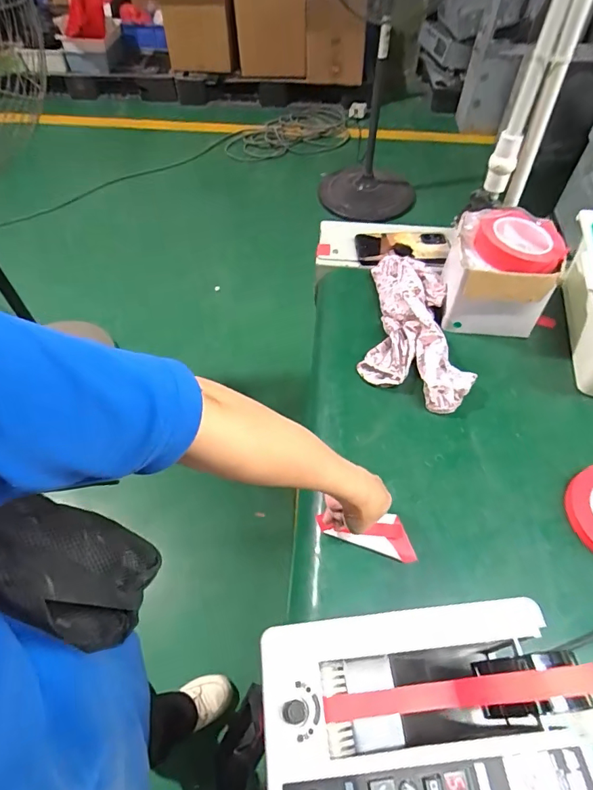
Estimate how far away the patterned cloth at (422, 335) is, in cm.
66.8
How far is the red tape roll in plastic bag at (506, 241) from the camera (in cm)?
63.0
